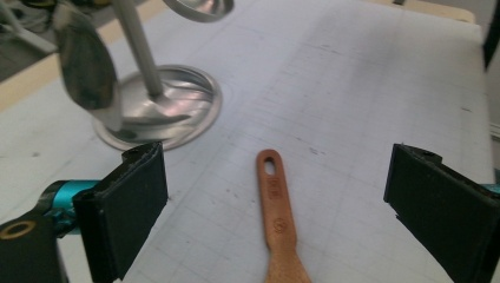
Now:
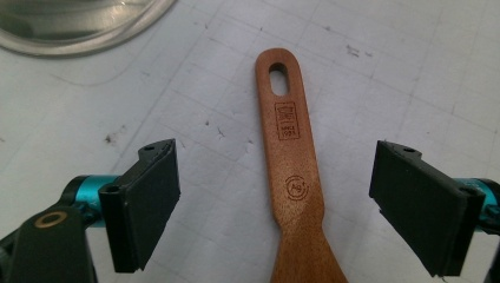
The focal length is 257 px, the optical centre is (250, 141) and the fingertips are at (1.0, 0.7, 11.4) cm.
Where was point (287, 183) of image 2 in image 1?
[274, 222]
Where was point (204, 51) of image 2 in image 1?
[227, 150]
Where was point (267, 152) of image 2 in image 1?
[262, 205]
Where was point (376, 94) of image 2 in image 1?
[328, 175]
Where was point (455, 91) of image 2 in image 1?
[376, 173]
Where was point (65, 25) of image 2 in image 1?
[152, 135]
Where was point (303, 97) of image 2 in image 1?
[283, 175]
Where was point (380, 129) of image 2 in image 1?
[331, 194]
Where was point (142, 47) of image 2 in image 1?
[191, 148]
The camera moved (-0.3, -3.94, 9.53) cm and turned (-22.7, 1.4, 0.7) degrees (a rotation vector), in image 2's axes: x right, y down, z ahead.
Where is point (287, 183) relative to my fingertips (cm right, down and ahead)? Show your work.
Match in image 1: (274, 222)
Lens distortion: small
With the camera's turn undone = (274, 222) rotated by (22.7, -1.4, -0.7) degrees = (267, 117)
Parallax in y = 117 - 183 = -66 px
Pixels from centre = 117 - 141 = -24 px
Depth = (focal length * move down - pixels from centre * move ahead) / parallax = (257 * (-3.94) - (-24) * 9.53) / (-66) = (-1012.58 - (-228.72)) / (-66) = -783.86 / (-66) = 11.9 cm
Right of the camera = (x - centre x) * depth / focal length = (287 - 250) * 11.9 / 257 = 1.7 cm
Down from the camera = (y - centre y) * depth / focal length = (183 - 141) * 11.9 / 257 = 1.9 cm
From the fingertips = (right, down, depth) - fingertips = (1.7, 1.9, 11.9) - (1.0, 0.7, 11.4) = (0.7, 1.2, 0.5) cm
Would closing now pinch that exact spot? maybe
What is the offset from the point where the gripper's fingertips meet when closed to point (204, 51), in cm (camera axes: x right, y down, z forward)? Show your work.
Match in image 1: (227, 150)
Lens distortion: small, but the shift is too small to rely on once the turn is undone
Estimated depth: about 15.1 cm
Right of the camera = (x - centre x) * depth / focal length = (204 - 250) * 15.1 / 257 = -2.7 cm
Down from the camera = (y - centre y) * depth / focal length = (51 - 141) * 15.1 / 257 = -5.3 cm
From the fingertips = (right, down, depth) - fingertips = (-2.7, -5.3, 15.1) - (1.0, 0.7, 11.4) = (-3.7, -6.0, 3.7) cm
Would closing now pinch that exact spot? no
